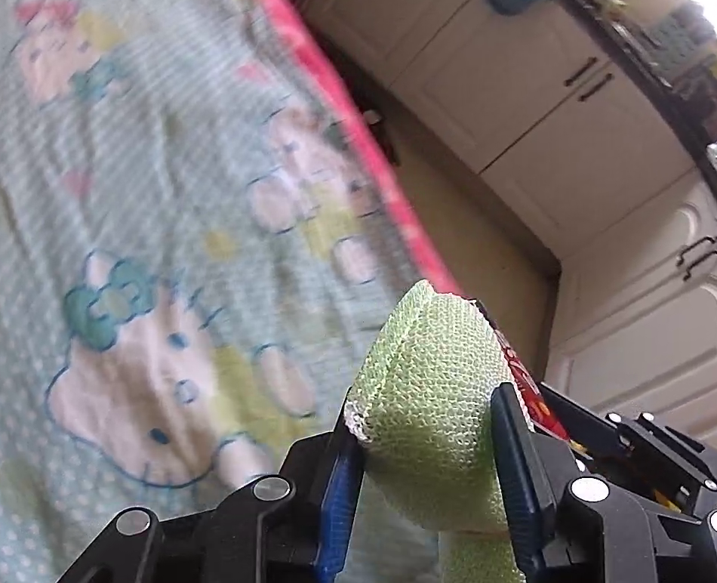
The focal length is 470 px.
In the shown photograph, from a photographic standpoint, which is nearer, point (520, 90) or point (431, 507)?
point (431, 507)

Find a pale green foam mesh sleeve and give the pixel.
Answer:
(433, 387)

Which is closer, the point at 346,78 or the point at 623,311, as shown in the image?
the point at 623,311

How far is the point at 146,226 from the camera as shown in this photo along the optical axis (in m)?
0.199

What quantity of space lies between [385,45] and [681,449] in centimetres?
143.2

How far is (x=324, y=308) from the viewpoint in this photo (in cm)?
23.8

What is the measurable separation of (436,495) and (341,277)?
0.535 feet

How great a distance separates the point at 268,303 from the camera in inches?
8.65

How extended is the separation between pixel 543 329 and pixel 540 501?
1.429m

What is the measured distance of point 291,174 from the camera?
0.265 metres

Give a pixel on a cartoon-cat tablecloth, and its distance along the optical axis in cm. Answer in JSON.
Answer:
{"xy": [48, 152], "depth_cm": 18.2}

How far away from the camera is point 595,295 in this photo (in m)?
1.171

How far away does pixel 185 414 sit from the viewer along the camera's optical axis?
170 millimetres

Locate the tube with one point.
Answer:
(520, 375)

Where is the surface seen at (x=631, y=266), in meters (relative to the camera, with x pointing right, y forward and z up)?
(0.731, 1.100, 0.068)

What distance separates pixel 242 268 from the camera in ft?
0.720

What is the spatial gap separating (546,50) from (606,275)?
2.215 feet

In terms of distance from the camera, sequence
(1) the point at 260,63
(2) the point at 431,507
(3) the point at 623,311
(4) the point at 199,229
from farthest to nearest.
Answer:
1. (3) the point at 623,311
2. (1) the point at 260,63
3. (4) the point at 199,229
4. (2) the point at 431,507

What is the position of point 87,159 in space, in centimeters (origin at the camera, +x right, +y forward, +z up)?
(-13.5, 19.4, 6.3)

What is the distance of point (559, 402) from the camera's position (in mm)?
213
